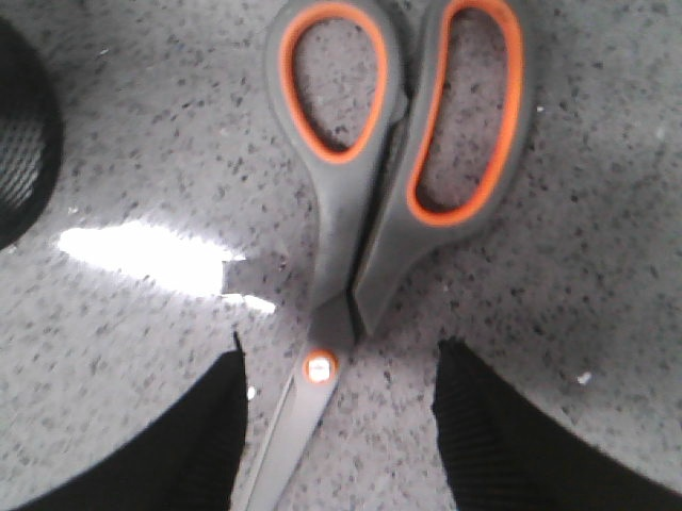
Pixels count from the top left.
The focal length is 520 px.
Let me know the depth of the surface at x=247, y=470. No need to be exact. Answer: Somewhere near 0.17 m.
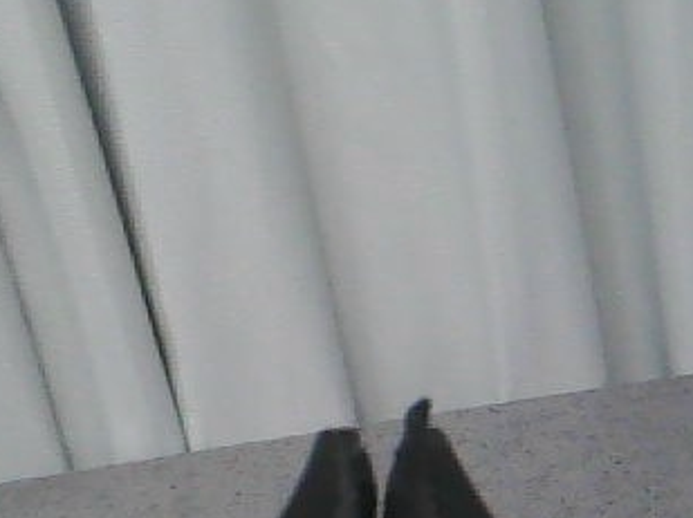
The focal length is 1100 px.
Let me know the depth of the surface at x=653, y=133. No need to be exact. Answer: Somewhere near 0.64 m.
